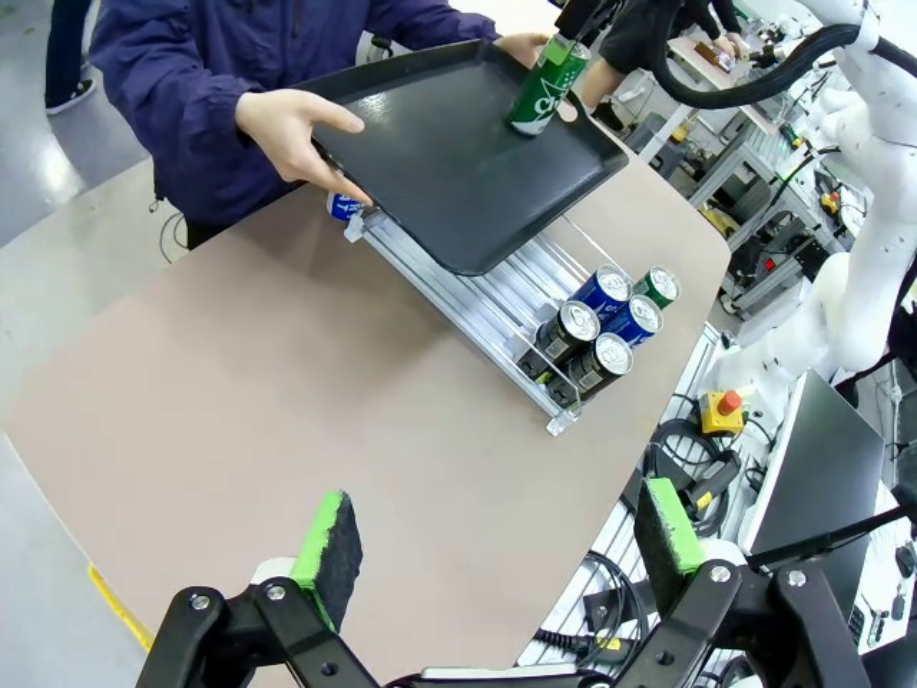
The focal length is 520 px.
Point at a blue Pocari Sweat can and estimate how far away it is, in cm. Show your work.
Location: (606, 293)
Edges: (589, 277), (622, 307)
Span in the image = √((622 − 589)² + (307 − 277)²) = 45 px
Actual span ≈ 5.3 cm
Distance from the camera = focal length × actual span / span in the image = 520 × 5.3 / 45 = 61.2 cm
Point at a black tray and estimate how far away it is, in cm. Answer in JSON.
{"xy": [473, 187], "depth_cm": 55.5}
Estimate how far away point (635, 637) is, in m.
0.677
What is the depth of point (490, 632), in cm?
49.8
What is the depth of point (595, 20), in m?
0.446
